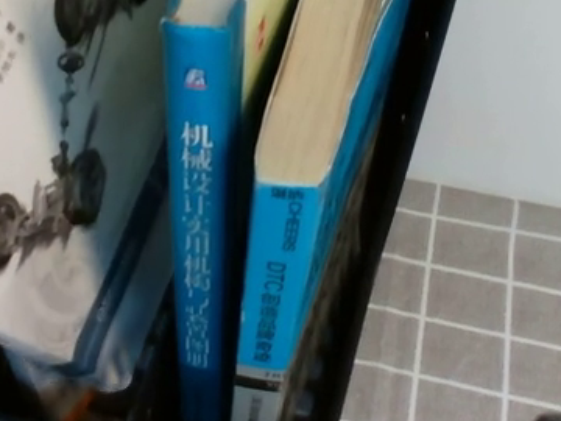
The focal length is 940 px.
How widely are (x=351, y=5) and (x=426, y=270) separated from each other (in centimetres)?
26.2

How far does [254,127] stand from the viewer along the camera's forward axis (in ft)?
1.109

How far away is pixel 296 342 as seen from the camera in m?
0.384

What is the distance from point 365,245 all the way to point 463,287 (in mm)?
67

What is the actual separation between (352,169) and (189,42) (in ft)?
0.558

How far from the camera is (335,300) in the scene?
536mm

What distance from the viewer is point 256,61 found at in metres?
0.315

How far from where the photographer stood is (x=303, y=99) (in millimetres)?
307

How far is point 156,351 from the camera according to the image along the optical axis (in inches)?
15.99

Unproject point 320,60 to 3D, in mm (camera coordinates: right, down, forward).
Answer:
(13, -51, 321)

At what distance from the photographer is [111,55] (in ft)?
1.244

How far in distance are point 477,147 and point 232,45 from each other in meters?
0.342

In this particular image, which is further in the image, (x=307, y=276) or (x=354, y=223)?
(x=354, y=223)

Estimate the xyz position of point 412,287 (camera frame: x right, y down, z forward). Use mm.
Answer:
(77, 46, 562)

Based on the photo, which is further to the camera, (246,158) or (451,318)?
(451,318)

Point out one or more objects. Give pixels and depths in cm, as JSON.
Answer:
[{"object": "table", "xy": [474, 348], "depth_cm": 54.0}]

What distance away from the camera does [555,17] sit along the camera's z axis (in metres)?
0.515

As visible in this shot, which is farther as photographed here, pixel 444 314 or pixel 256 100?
pixel 444 314
